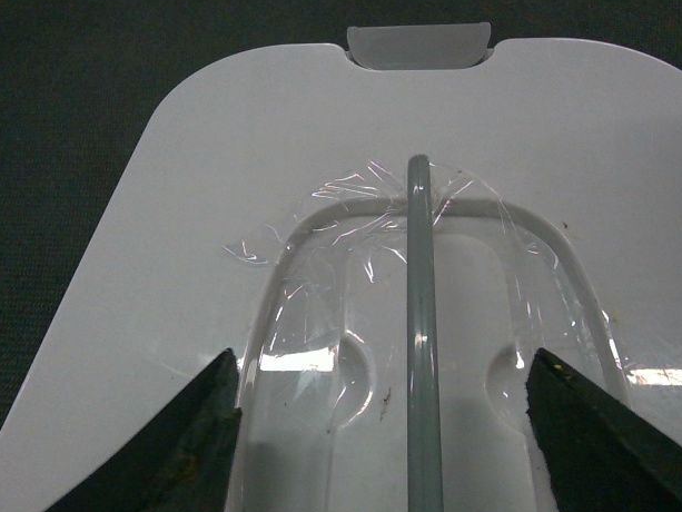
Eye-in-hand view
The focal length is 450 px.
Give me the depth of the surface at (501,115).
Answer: 17.4 centimetres
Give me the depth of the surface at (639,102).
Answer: 17.4 centimetres
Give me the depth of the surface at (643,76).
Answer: 18.4 centimetres
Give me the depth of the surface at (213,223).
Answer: 15.2 centimetres
